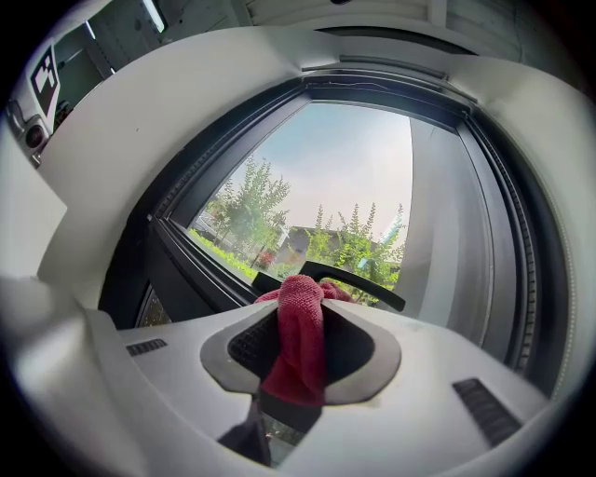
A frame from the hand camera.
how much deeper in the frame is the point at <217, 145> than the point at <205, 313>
The point at <217, 145> sits 15.6 centimetres further back.
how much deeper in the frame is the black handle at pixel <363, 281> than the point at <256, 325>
The black handle at pixel <363, 281> sits 8.0 centimetres further back.
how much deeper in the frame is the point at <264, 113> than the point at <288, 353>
The point at <264, 113> sits 27.5 centimetres further back.
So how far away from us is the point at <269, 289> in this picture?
The camera is 15.5 centimetres from the point at <269, 289>.
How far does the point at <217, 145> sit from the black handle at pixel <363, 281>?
Close to 40.9 centimetres.
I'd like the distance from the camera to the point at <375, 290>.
13.9 centimetres or so.
